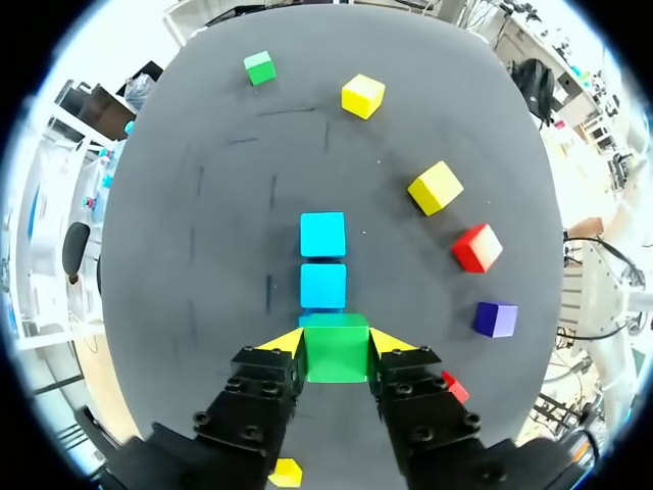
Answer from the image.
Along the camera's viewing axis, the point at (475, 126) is 0.188 m out.
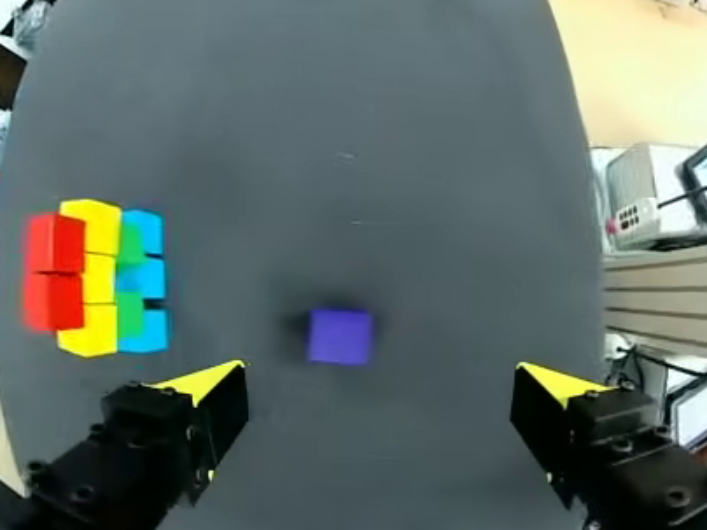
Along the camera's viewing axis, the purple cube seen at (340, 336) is 0.204 m out.
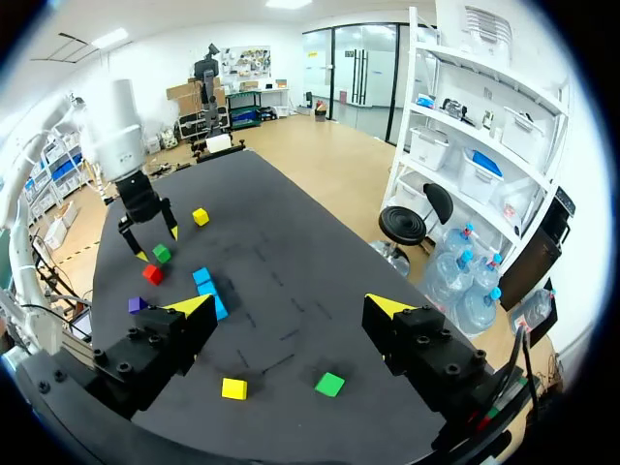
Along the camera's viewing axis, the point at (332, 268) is 0.406 m out.
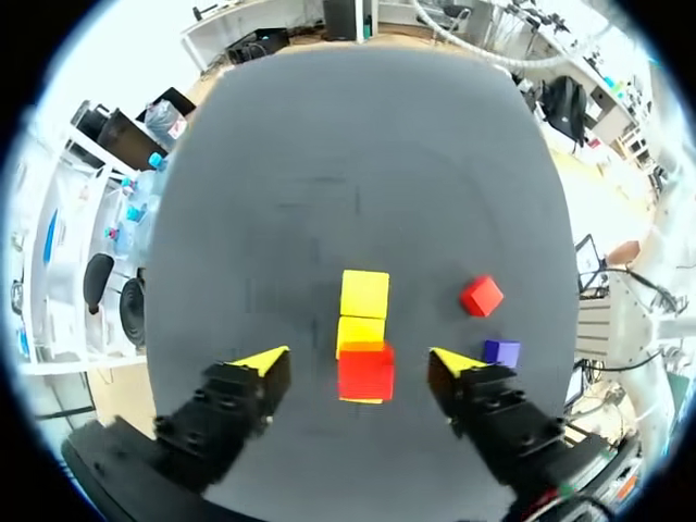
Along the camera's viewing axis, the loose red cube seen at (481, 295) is 0.205 m out.
